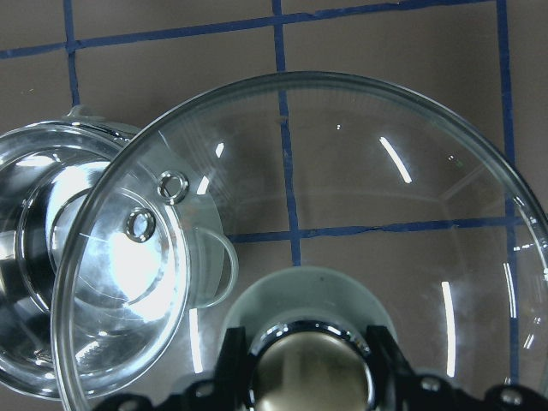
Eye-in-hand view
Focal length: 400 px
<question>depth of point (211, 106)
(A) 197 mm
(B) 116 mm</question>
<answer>(A)</answer>
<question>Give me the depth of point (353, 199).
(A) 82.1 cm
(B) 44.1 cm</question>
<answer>(B)</answer>
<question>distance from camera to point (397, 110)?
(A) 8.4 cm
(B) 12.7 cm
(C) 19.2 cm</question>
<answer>(C)</answer>
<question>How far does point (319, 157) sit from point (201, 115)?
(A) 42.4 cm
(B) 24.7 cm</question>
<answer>(B)</answer>
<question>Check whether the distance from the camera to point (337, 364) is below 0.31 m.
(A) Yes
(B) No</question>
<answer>(A)</answer>
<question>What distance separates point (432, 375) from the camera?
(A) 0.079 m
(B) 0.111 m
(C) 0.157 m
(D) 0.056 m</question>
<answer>(B)</answer>
